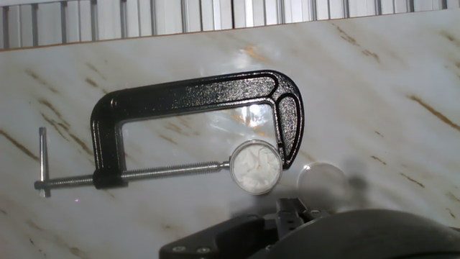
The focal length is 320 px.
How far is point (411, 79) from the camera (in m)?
0.45
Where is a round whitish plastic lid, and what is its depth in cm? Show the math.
Pixel: (256, 165)
Endpoints: (237, 147), (275, 185)
Apparent size = √((275 - 237)² + (185 - 147)²) = 54 px
Real size ≈ 6.5 cm
Depth = focal length × real size / apparent size = 320 × 6.5 / 54 = 38.5 cm
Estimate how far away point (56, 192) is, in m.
0.47
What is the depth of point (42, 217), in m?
0.47
